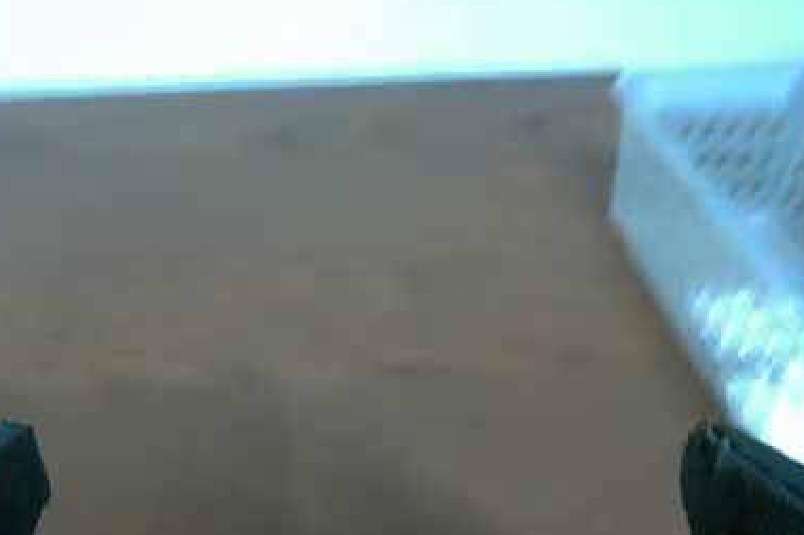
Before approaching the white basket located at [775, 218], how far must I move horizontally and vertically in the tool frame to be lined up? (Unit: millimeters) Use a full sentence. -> In the tool frame, pointing the fingers straight at the white basket located at [775, 218] calls for a shift of 260 mm right and 113 mm down.
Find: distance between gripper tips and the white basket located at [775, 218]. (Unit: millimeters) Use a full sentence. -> Measured at the fingertips, my distance to the white basket located at [775, 218] is 419 mm.
